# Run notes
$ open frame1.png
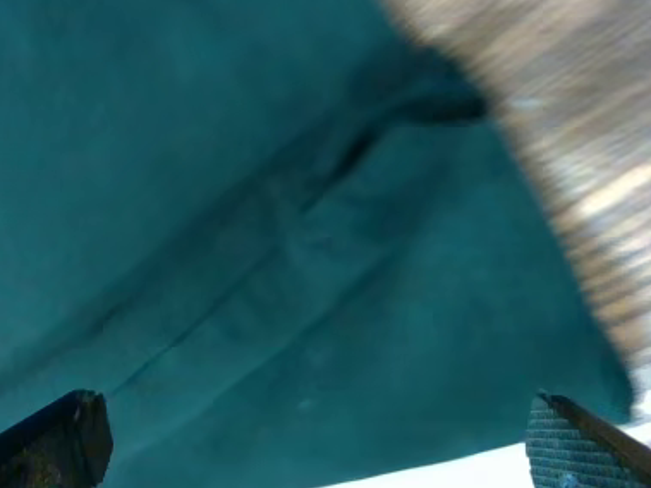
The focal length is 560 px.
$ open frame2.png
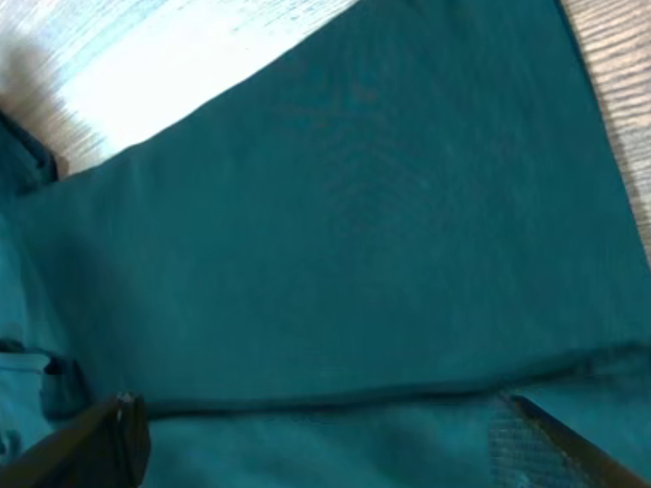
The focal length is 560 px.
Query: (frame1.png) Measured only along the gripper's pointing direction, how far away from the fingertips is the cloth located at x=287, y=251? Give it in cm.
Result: about 7.1 cm
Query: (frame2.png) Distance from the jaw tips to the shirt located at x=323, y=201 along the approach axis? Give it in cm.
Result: about 18.7 cm
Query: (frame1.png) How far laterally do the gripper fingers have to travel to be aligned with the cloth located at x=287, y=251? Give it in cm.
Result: left 0.9 cm
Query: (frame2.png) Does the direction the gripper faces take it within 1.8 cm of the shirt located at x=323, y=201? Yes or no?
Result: no
